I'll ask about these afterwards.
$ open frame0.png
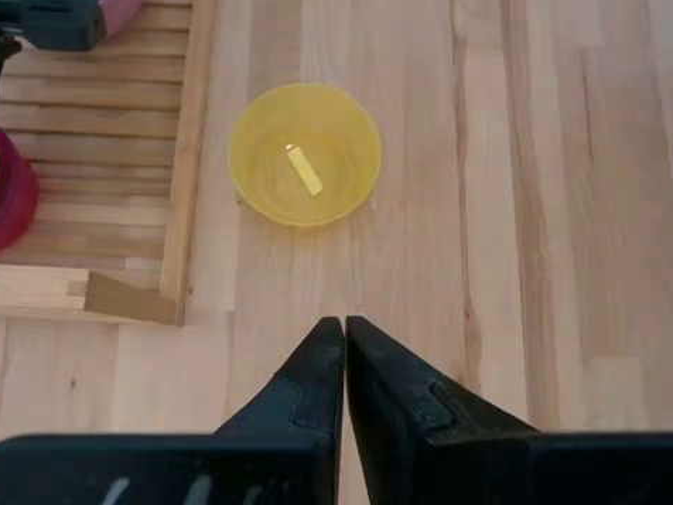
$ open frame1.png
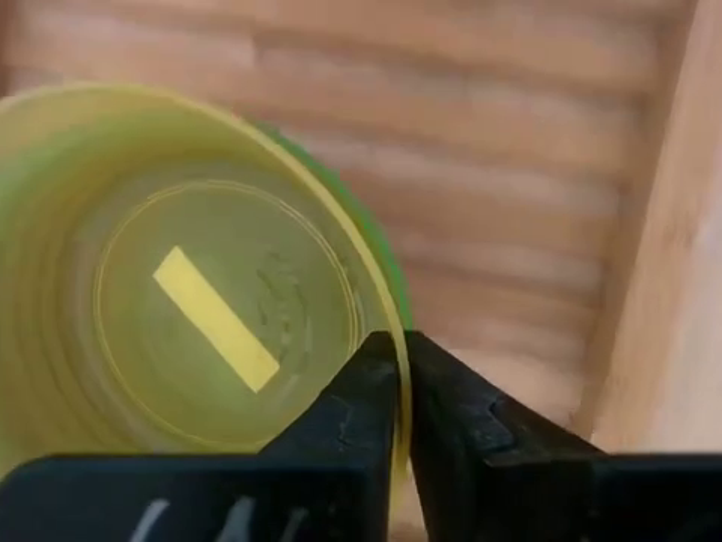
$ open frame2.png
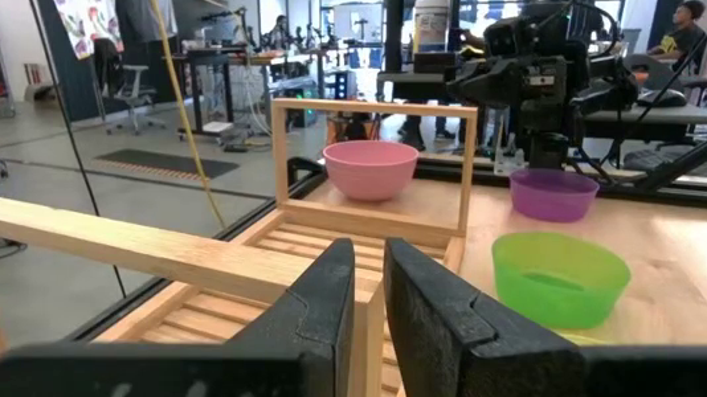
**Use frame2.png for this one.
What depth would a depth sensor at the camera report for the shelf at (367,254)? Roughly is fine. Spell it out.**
five hundred one millimetres

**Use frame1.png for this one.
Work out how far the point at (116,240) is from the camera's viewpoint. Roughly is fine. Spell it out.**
one hundred thirty-one millimetres

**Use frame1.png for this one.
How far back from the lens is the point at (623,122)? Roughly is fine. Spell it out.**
one hundred sixty-two millimetres

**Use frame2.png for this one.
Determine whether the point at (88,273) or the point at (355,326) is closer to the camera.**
the point at (355,326)

